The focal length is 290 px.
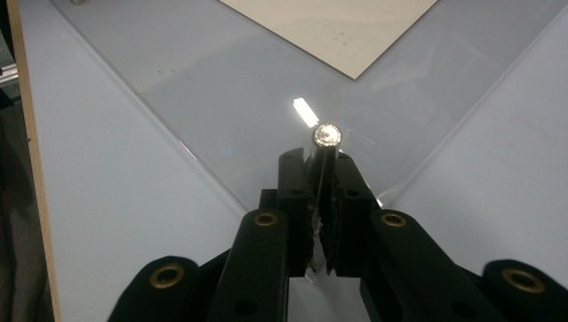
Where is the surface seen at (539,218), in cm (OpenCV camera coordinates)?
(10.5, 2.4, 11.9)

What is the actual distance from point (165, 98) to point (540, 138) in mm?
188

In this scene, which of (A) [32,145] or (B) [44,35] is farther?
(B) [44,35]

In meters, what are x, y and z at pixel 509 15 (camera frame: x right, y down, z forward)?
(0.141, -0.091, 0.180)

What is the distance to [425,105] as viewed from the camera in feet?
0.487

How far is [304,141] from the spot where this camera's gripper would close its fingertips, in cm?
3.2

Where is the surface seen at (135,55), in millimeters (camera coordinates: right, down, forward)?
(-88, -62, 173)

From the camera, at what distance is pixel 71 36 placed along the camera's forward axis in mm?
183

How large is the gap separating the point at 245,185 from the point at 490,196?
106 millimetres

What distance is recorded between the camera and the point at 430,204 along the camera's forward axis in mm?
123

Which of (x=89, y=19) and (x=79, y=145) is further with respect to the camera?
(x=89, y=19)

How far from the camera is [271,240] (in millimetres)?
64

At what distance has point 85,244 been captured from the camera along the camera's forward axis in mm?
119

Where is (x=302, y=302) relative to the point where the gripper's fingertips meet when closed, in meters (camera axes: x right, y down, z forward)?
(-0.002, 0.045, -0.006)

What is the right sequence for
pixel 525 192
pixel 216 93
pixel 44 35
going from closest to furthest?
pixel 525 192
pixel 216 93
pixel 44 35

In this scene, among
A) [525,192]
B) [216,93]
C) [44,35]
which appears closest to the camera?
[525,192]

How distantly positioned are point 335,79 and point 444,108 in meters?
0.057

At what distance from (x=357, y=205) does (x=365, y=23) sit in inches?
5.81

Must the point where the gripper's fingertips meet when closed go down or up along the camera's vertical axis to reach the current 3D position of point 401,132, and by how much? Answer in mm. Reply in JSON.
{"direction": "up", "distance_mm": 20}

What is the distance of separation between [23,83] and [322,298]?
7.73 inches

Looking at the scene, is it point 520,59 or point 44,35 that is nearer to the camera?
point 520,59

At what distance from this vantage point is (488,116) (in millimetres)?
144

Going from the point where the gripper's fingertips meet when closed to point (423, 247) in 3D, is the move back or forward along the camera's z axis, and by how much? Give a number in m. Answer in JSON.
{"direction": "back", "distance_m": 0.051}

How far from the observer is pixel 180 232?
12.1cm

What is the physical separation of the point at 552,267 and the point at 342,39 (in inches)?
5.73

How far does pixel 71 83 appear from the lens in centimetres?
16.3

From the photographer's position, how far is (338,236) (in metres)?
0.077
